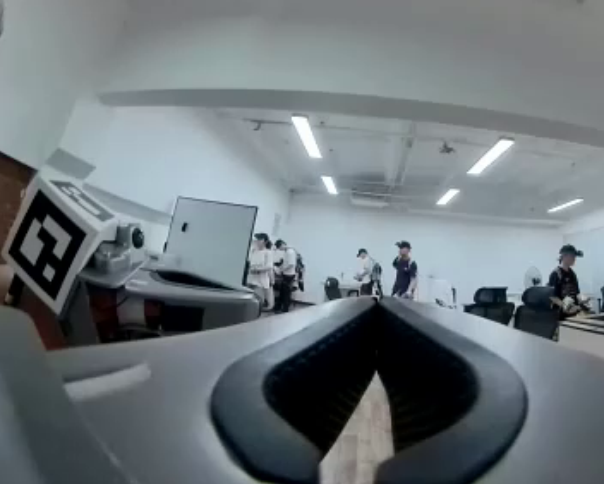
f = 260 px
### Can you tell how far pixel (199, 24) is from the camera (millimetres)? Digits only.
1588

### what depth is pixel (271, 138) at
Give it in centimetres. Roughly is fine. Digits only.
465

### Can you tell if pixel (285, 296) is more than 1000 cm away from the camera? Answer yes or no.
No.

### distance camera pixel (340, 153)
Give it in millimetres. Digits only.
4933

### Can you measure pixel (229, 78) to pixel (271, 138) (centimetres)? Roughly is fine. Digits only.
333

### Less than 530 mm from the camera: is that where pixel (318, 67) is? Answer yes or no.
No.

